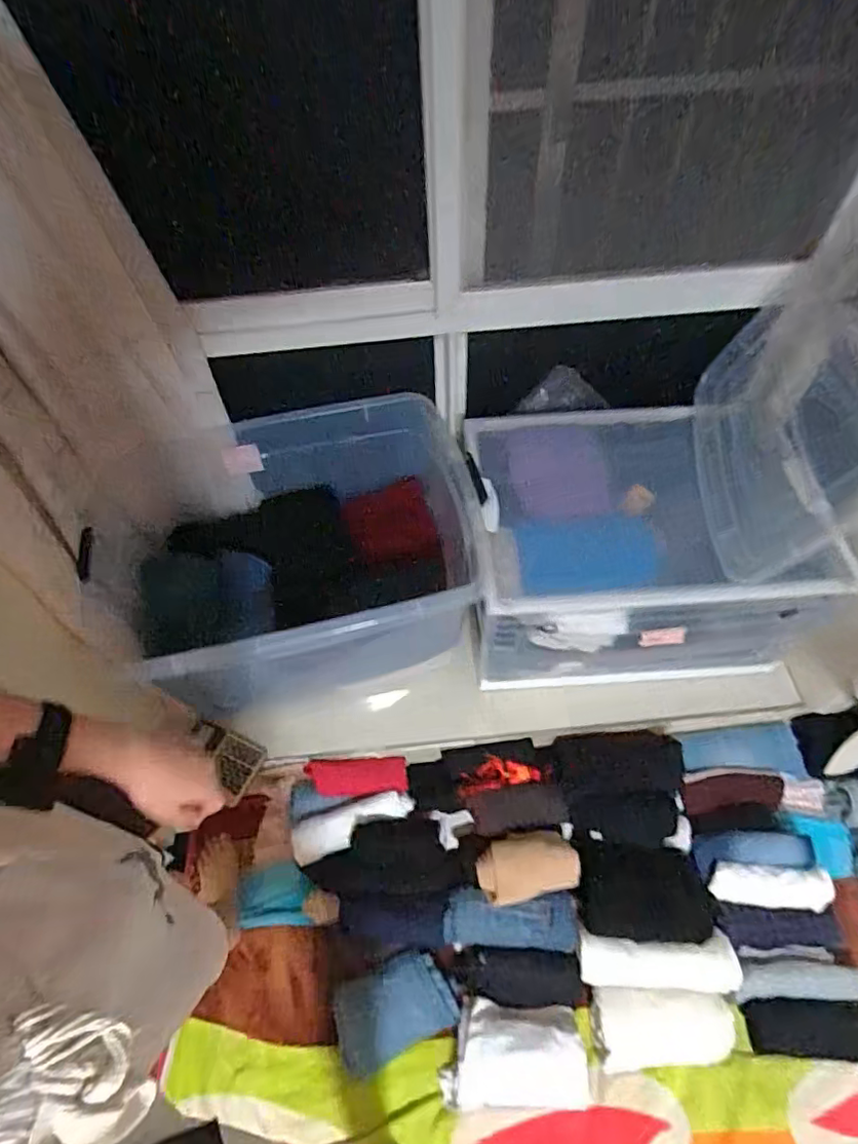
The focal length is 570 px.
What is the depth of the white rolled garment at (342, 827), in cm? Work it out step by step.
Opposite edges: (292, 850), (410, 798)
Physical span ≈ 27.7 cm
Span in the image = √((410 - 292)² + (850 - 798)²) = 129 px
Distance from the camera = focal length × physical span / span in the image = 570 × 27.7 / 129 = 122.4 cm
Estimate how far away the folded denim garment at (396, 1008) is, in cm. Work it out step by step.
Opposite edges: (337, 1043), (450, 982)
Physical span ≈ 23.7 cm
Span in the image = √((450 - 337)² + (1043 - 982)²) = 128 px
Distance from the camera = focal length × physical span / span in the image = 570 × 23.7 / 128 = 105.5 cm
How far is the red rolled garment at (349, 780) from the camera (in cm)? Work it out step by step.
Opposite edges: (307, 778), (407, 774)
Physical span ≈ 22.5 cm
Span in the image = √((407 - 307)² + (778 - 774)²) = 100 px
Distance from the camera = focal length × physical span / span in the image = 570 × 22.5 / 100 = 128.2 cm
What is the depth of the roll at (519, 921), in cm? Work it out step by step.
Opposite edges: (442, 919), (578, 924)
Physical span ≈ 26.6 cm
Span in the image = √((578 - 442)² + (924 - 919)²) = 136 px
Distance from the camera = focal length × physical span / span in the image = 570 × 26.6 / 136 = 111.5 cm
